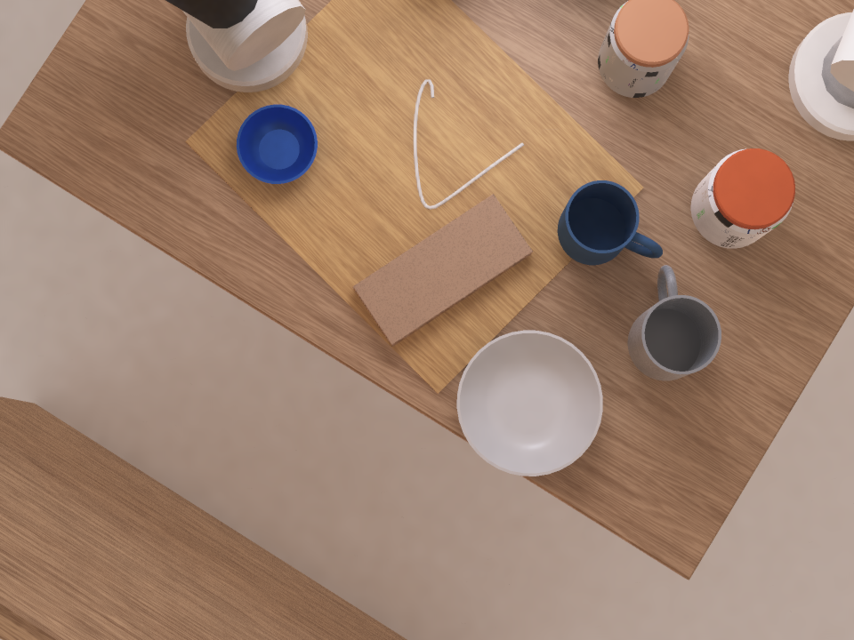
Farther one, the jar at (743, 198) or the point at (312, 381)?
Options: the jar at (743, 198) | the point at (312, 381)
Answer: the point at (312, 381)
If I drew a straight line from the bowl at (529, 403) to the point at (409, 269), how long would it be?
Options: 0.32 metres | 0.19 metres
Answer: 0.19 metres
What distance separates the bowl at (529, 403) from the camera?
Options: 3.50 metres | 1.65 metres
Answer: 1.65 metres
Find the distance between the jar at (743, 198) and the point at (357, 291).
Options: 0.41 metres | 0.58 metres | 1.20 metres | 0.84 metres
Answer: 0.41 metres
